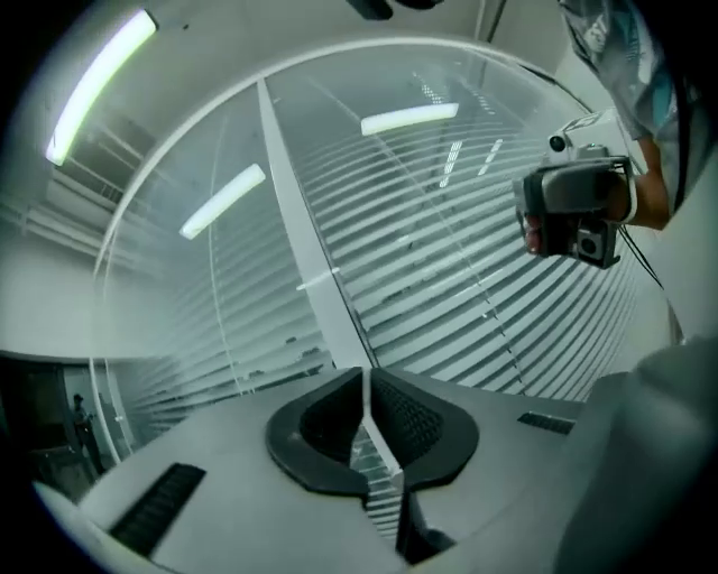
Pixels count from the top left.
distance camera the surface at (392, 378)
Approx. 9 cm.

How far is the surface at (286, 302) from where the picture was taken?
Approx. 20 cm.

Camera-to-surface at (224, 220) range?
Approx. 26 cm.

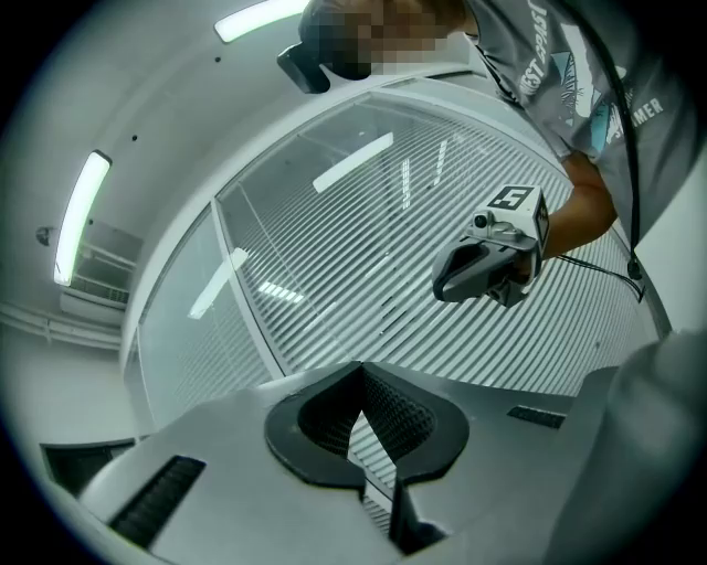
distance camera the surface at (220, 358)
Approx. 44 cm.

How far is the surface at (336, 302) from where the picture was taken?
Approx. 38 cm.

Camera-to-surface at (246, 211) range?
Approx. 58 cm.

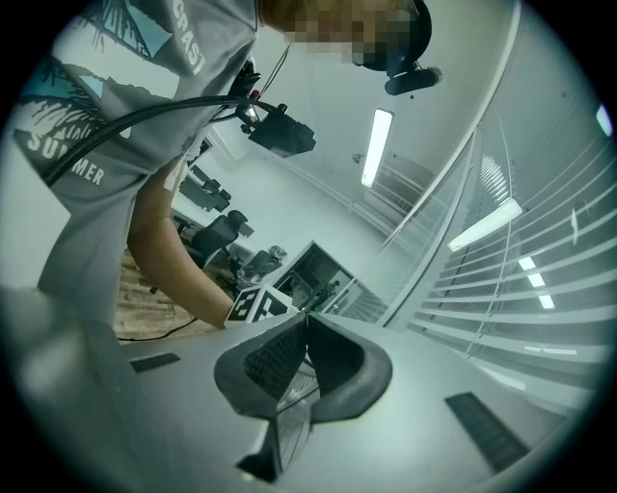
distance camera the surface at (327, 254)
Approx. 328 cm.

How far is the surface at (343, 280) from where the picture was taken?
Approx. 312 cm.

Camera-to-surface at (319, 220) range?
Approx. 352 cm.

